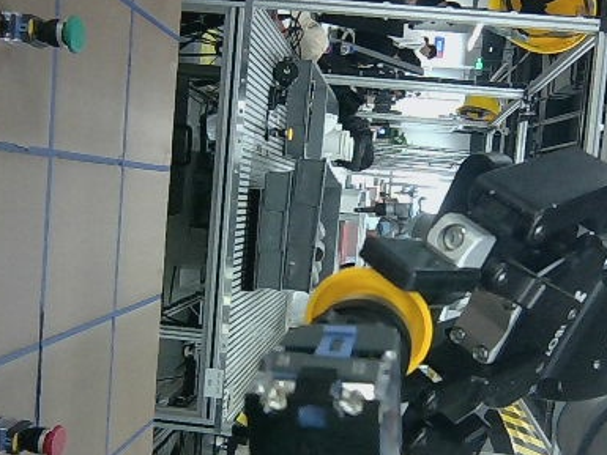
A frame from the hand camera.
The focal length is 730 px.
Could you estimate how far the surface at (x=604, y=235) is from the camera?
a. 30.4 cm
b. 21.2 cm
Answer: a. 30.4 cm
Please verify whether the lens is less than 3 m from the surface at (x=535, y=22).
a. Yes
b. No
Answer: a. Yes
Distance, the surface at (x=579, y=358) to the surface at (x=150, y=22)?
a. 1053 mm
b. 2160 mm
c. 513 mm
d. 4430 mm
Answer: a. 1053 mm
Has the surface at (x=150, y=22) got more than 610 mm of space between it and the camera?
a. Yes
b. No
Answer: a. Yes
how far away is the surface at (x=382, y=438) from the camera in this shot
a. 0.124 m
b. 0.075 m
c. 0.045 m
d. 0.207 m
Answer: d. 0.207 m
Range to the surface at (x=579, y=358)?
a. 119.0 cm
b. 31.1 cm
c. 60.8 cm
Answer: b. 31.1 cm
